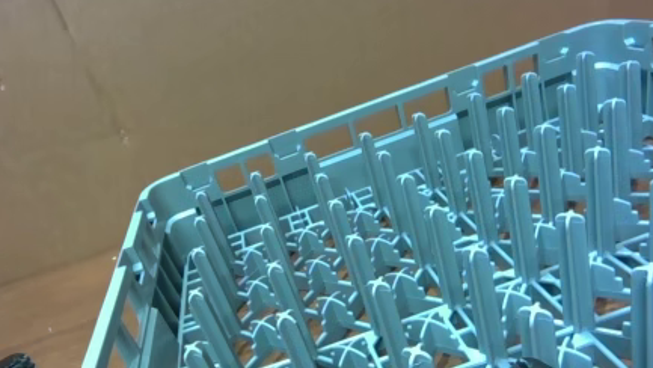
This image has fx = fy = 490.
Seen from the camera, the surface at (x=475, y=279) lies at a depth of 27 cm.
Looking through the camera, the surface at (x=486, y=245) is about 39 cm away.
The picture puts the surface at (x=475, y=309) at a depth of 28 cm.
The camera sees the surface at (x=207, y=220) at a depth of 48 cm.
From the surface at (x=475, y=279) to the surface at (x=207, y=220) it is 29 cm.
Relative to the camera, the surface at (x=404, y=17) is deeper than the surface at (x=581, y=154) by 13 cm.
The 3D distance between the surface at (x=404, y=17) and the surface at (x=581, y=154) comes to 25 cm.
The camera sees the surface at (x=468, y=210) at a depth of 45 cm.
